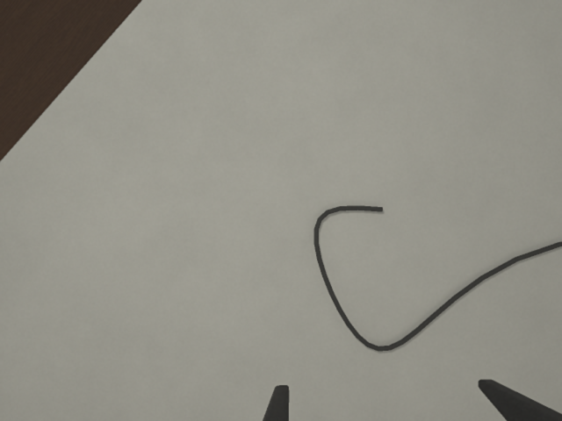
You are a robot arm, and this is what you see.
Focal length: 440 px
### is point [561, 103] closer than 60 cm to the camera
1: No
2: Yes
2

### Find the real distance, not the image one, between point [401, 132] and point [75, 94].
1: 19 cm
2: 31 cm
2

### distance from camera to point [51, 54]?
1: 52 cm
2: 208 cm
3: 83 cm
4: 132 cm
4

